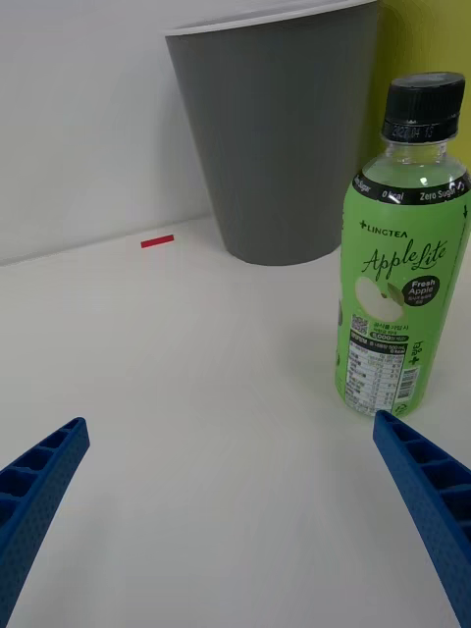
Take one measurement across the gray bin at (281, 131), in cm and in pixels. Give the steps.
Physical span ≈ 28.1 cm
Edges: (269, 8), (328, 253)
Span in the image = √((328 − 269)² + (253 − 8)²) = 252 px
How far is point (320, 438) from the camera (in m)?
0.262
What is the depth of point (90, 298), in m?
0.440
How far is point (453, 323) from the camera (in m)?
0.332
